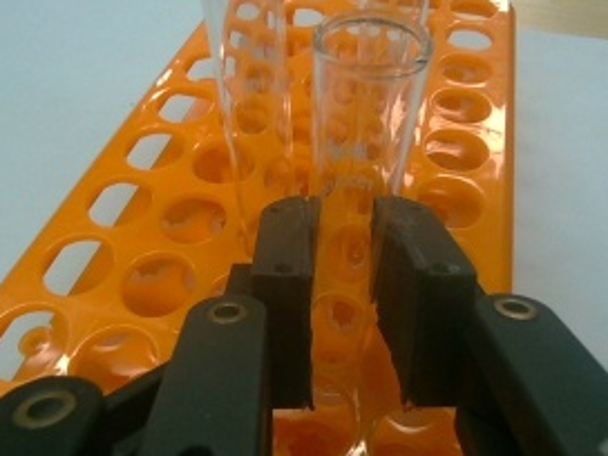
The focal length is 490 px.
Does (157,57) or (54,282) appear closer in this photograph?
(54,282)

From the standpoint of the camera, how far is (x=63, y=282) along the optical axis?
0.178 metres

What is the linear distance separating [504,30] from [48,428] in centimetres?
20.5

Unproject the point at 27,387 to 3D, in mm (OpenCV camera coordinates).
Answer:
(-35, 20, 61)

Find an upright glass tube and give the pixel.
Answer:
[369, 119]

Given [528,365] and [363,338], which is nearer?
[528,365]

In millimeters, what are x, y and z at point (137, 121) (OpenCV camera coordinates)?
(-55, -35, 161)

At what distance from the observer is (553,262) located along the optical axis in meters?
0.183

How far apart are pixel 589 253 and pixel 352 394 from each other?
0.461ft

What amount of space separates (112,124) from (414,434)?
0.675 ft

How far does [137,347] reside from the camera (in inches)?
4.34

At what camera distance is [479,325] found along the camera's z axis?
71 millimetres

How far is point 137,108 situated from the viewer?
0.544ft

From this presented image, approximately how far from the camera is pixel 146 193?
0.142m

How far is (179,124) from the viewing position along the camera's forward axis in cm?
16.0

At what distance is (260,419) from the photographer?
5.5 cm

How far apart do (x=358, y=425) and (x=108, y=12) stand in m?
0.300

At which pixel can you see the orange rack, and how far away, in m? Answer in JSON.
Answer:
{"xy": [159, 233], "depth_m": 0.130}

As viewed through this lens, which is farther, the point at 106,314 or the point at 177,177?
the point at 177,177
